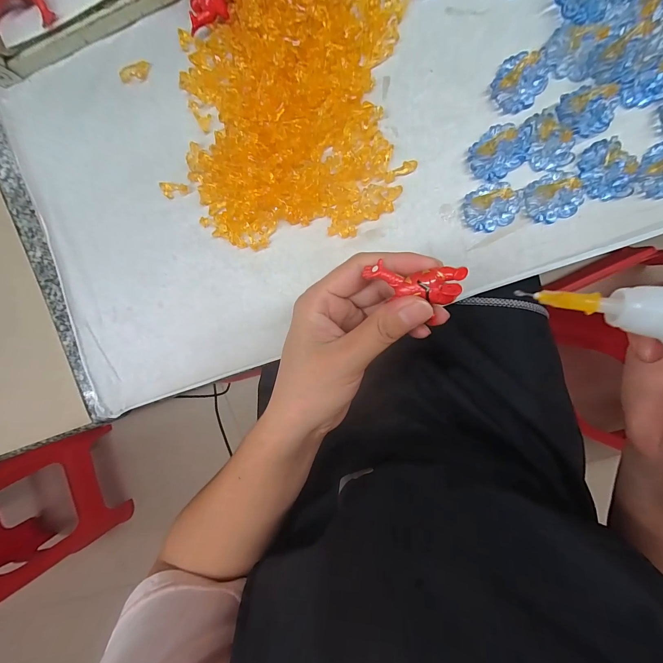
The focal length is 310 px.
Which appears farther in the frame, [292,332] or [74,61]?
[74,61]

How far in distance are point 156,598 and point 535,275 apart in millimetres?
342

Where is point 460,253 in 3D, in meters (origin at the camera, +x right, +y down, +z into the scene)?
(0.090, -0.054, 0.218)

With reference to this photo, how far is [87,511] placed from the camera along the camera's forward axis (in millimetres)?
1019

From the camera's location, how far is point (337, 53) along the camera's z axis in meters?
0.20

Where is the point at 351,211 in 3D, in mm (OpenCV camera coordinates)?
(14, -83, 218)

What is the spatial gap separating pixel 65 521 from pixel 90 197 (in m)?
1.45

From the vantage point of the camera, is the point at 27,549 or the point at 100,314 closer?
the point at 100,314

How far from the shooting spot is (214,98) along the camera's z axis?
227 millimetres

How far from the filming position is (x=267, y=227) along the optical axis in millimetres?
232

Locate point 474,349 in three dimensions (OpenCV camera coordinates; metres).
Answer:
(0.151, 0.019, 0.330)

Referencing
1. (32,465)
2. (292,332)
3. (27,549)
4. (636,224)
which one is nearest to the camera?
(292,332)

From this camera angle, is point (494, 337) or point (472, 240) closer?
point (472, 240)

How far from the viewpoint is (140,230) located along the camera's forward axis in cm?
24.5

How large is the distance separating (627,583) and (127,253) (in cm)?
37.7

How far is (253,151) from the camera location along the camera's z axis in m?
0.21

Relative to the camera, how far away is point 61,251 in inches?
9.84

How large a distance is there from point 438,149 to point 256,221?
0.14 meters

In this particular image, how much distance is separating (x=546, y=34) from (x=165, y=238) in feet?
0.96

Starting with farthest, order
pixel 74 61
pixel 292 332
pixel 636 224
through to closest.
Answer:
pixel 74 61, pixel 636 224, pixel 292 332

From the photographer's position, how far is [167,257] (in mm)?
244

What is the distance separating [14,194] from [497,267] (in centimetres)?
37.8

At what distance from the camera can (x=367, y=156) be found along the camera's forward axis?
216 mm
